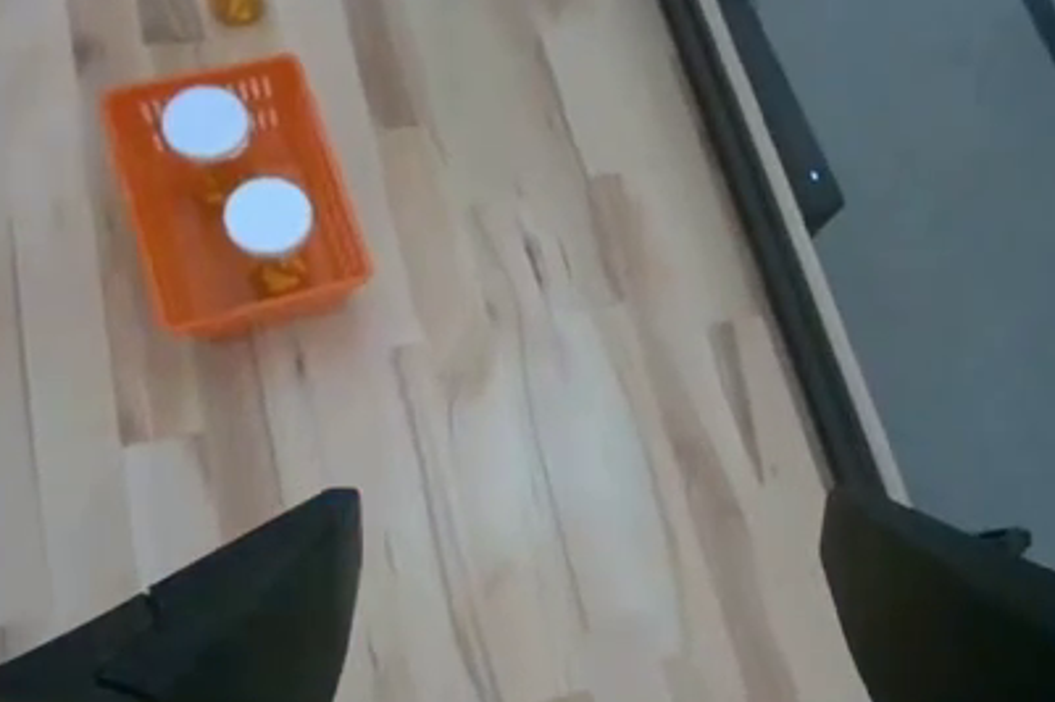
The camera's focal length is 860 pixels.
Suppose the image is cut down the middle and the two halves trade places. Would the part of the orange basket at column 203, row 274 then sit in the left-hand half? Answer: No.
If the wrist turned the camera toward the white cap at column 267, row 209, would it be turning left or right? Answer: Left.
